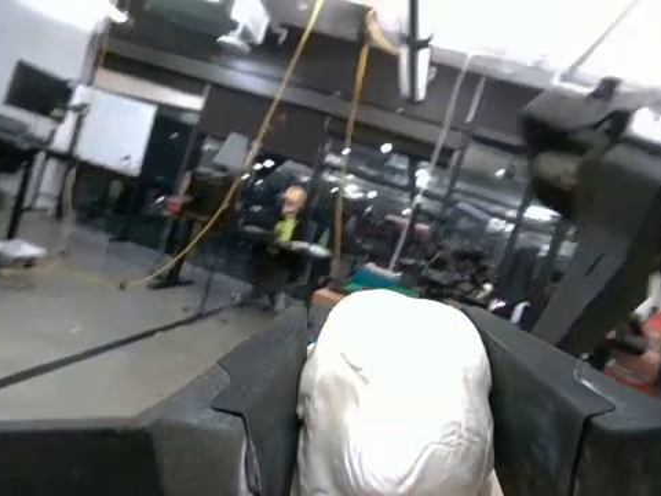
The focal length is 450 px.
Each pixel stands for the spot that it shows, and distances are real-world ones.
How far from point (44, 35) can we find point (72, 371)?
10.867 ft

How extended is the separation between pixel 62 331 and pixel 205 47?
10.176ft

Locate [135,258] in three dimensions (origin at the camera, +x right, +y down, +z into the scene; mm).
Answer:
(-1933, 103, 4481)

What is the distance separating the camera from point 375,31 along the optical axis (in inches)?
159.25

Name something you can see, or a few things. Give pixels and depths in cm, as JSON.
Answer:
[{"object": "white garlic", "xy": [398, 400], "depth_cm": 7.2}]

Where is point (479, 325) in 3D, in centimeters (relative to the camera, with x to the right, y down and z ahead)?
(3.2, 1.6, 9.3)

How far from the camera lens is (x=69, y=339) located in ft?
8.41

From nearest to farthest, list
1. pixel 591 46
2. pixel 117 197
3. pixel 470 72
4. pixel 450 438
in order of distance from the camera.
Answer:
pixel 450 438 < pixel 591 46 < pixel 470 72 < pixel 117 197

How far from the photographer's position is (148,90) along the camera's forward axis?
4485 mm

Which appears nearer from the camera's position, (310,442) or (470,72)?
(310,442)

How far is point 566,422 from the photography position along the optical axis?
6.2 centimetres

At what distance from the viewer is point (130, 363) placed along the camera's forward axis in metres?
2.47

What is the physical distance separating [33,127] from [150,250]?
1458 millimetres

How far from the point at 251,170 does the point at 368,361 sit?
4.24m

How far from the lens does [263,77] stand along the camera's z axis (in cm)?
439.6

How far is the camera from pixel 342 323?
83 millimetres

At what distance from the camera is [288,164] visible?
414.8cm
